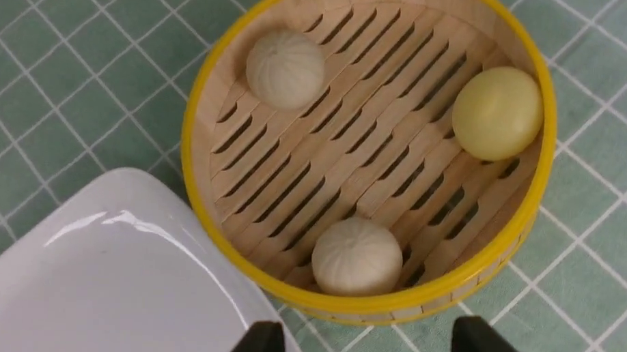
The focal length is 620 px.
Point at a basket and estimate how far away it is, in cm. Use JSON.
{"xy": [369, 307], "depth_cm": 33.6}
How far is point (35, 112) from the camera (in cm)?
49.6
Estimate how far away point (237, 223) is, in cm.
40.1
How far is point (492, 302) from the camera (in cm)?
38.7
